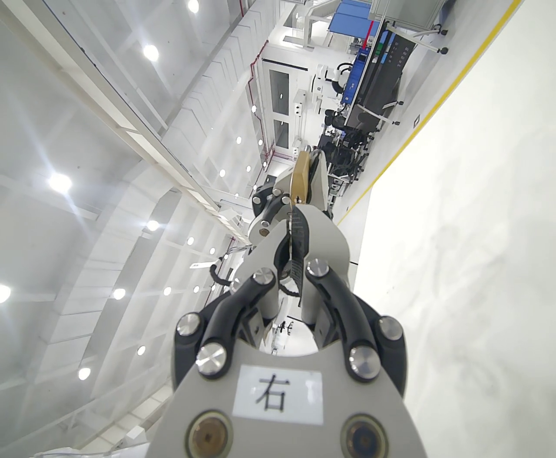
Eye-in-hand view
**Tell me how far it is between the surface at (388, 287) and the surface at (87, 241).
A) 999.1 centimeters B) 479.8 centimeters C) 230.4 centimeters D) 2080.7 centimeters**
B

**How much further from the lens than the surface at (362, 381) is the surface at (495, 169)?
A) 5.2 centimeters B) 9.6 centimeters C) 33.1 centimeters D) 17.8 centimeters**
D

**Can you tell me which is farther away, the surface at (263, 375) or the surface at (372, 278)?
A) the surface at (263, 375) B) the surface at (372, 278)**
B

**which is deeper the surface at (87, 241) or the surface at (388, 287)
A) the surface at (388, 287) B) the surface at (87, 241)**
B

**Would you say the surface at (306, 362) sits under 10 centimeters away from the camera?
A) No B) Yes**
B

**How much distance lies between the surface at (372, 278) and the surface at (263, 375), point to point?
A) 26.9 centimeters B) 51.2 centimeters C) 97.4 centimeters D) 14.1 centimeters**
B

